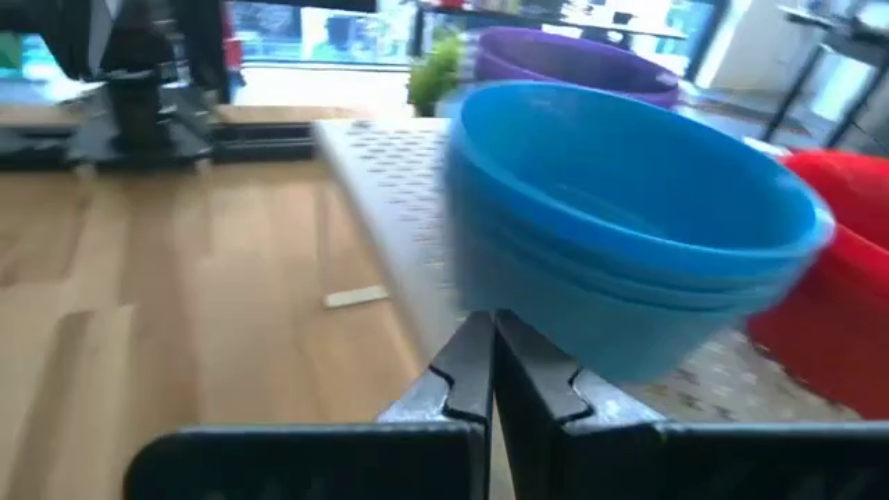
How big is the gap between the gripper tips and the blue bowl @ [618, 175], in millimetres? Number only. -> 121
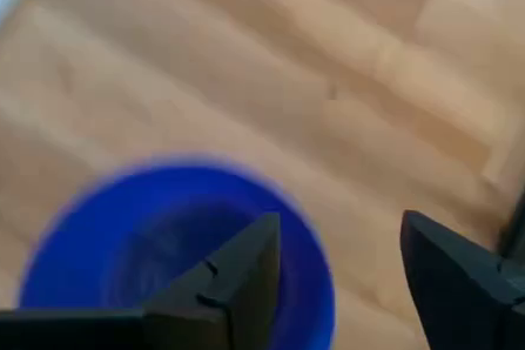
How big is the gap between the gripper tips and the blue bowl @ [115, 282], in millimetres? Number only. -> 123
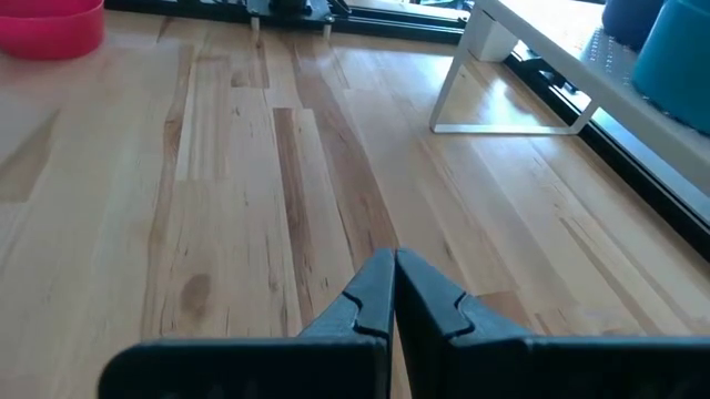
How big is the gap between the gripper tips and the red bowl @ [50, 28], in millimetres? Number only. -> 449
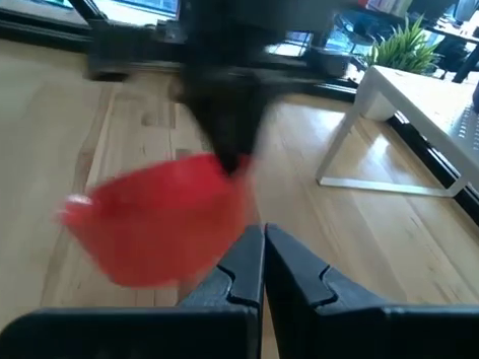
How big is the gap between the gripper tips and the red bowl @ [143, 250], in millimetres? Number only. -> 105
